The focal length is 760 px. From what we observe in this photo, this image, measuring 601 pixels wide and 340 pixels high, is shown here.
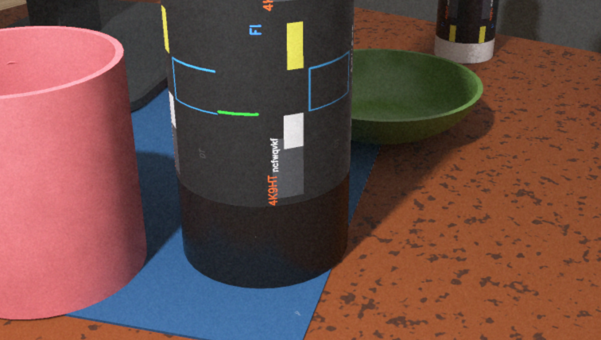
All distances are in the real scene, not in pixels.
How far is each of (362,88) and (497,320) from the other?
0.227m

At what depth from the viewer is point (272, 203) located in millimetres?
302

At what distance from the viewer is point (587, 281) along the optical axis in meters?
0.326

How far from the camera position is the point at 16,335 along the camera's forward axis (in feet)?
0.976

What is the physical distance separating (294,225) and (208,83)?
0.224 feet

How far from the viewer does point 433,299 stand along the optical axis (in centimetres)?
31.6

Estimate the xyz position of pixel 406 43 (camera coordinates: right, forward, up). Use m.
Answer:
(0.084, 0.607, 0.101)

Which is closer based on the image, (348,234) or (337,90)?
(337,90)

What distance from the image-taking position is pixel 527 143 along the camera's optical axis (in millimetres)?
445

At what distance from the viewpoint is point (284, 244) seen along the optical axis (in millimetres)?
312

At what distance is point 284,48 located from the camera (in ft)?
0.895

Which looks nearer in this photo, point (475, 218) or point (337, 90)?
point (337, 90)

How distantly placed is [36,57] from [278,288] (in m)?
0.147

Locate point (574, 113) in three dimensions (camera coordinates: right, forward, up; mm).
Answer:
(174, 484, 36)

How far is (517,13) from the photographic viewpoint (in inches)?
29.68

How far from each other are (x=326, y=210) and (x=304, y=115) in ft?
0.155

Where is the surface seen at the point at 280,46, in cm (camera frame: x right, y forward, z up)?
(-0.7, 27.2, 4.4)

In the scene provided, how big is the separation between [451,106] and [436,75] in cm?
3.3

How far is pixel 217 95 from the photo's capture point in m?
0.283

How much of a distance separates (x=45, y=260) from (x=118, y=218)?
32 millimetres
